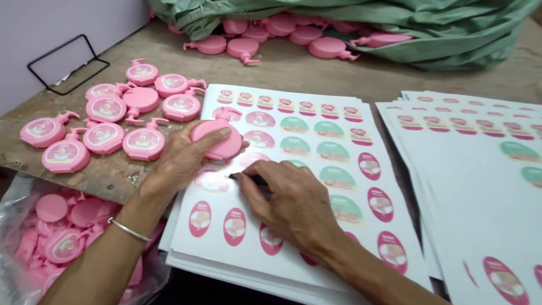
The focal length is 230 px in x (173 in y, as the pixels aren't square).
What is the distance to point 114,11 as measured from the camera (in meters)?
0.396

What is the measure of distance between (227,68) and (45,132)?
0.389m

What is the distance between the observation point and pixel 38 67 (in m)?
0.267

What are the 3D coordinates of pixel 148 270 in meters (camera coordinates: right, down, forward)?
(-0.194, 0.260, 0.393)

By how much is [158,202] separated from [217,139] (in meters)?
0.117

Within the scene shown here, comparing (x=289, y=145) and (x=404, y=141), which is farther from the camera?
(x=404, y=141)

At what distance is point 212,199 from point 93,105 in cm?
25.9

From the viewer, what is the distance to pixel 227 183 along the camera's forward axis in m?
0.322

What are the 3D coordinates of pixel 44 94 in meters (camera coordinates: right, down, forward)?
(-0.425, -0.136, 0.313)

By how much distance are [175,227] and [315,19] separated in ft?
2.049

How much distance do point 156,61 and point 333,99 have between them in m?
0.355

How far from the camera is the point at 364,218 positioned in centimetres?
35.6

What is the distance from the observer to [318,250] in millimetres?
282

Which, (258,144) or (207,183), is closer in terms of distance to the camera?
(207,183)

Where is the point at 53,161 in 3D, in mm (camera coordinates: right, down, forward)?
(-296, 32, 256)

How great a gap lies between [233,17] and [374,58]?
323 mm

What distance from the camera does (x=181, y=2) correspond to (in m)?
0.357

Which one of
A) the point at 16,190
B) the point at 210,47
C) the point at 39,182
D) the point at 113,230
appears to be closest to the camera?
the point at 113,230

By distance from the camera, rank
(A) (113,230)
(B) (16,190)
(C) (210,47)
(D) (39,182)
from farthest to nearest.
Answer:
(C) (210,47), (D) (39,182), (B) (16,190), (A) (113,230)

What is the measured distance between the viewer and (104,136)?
0.295m

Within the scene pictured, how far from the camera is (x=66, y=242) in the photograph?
36.3 cm

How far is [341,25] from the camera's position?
57.3cm

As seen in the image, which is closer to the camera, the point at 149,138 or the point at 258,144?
the point at 149,138
